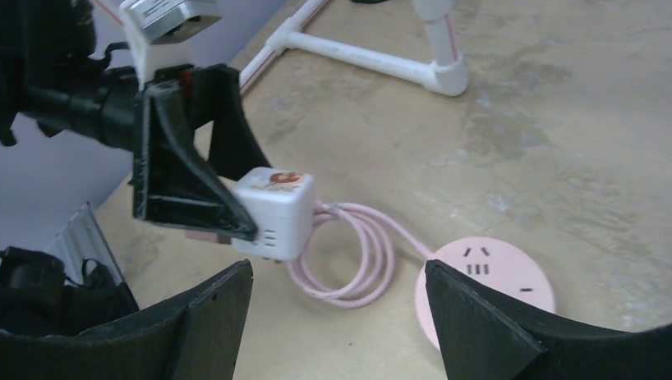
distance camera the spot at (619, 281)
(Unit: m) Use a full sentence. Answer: The distance between the lens and the spot at (619, 281) is 0.260 m.
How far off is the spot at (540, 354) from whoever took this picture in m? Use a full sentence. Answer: The distance between the lens and the spot at (540, 354) is 0.061 m.
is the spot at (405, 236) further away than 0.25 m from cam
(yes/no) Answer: Yes
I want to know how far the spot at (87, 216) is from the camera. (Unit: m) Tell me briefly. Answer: The spot at (87, 216) is at a depth of 0.676 m.
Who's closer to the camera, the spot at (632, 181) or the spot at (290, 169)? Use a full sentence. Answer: In the comparison between the spot at (632, 181) and the spot at (290, 169), the closer to the camera is the spot at (632, 181).
